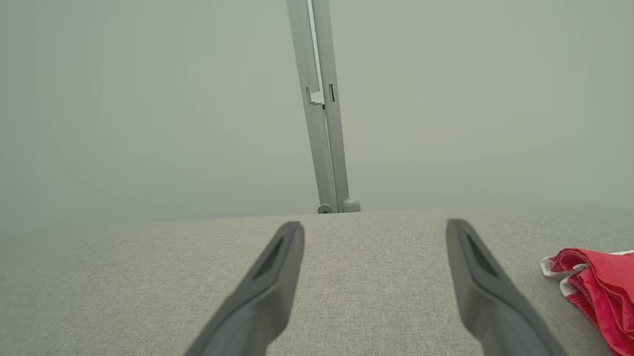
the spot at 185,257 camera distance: 45.1 centimetres
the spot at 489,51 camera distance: 65.7 centimetres
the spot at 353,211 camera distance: 83.5 centimetres
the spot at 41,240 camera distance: 58.0 centimetres
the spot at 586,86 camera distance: 63.9 centimetres
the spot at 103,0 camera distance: 75.9 centimetres
